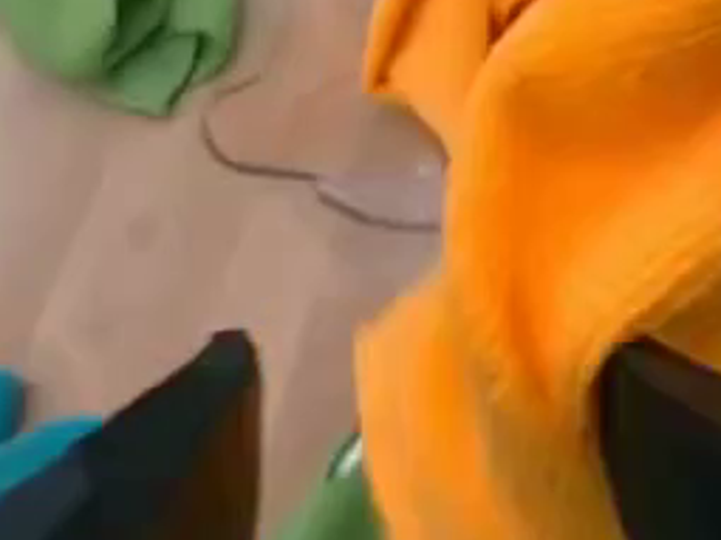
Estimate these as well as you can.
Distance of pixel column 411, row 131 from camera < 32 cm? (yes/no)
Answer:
No.
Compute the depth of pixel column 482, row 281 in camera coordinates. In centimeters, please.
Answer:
10.5 cm.
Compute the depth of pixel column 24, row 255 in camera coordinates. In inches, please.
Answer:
18.5 in.
